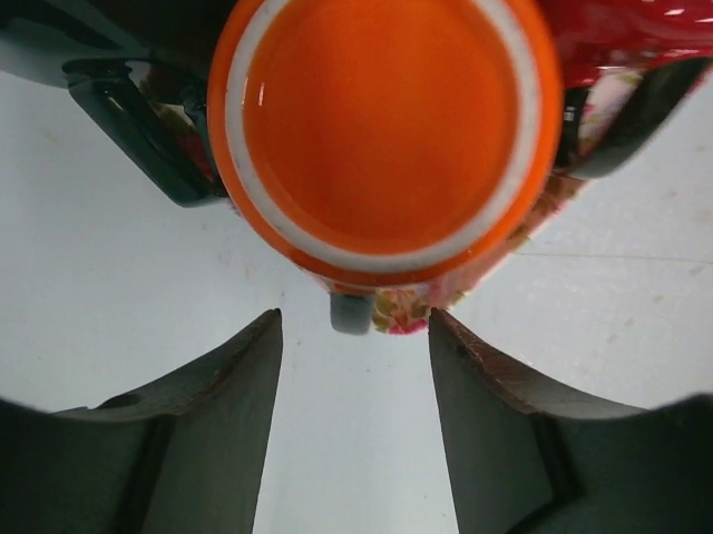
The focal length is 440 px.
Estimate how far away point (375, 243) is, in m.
0.097
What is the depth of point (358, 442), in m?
0.232
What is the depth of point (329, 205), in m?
0.095
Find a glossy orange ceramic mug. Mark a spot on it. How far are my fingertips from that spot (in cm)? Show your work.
Where the fingertips would meet: at (354, 322), depth ≈ 14.9 cm
Glossy orange ceramic mug: at (384, 132), depth ≈ 9.0 cm
Ahead = object depth - fingertip depth = 9.0 - 14.9 = -5.9 cm
Right of the fingertips ≈ 0.7 cm
Down from the fingertips ≈ -4.6 cm
Straight-line distance = √(ahead² + right² + down²) = √((-5.9)² + 0.7² + (-4.6)²) = 7.5 cm
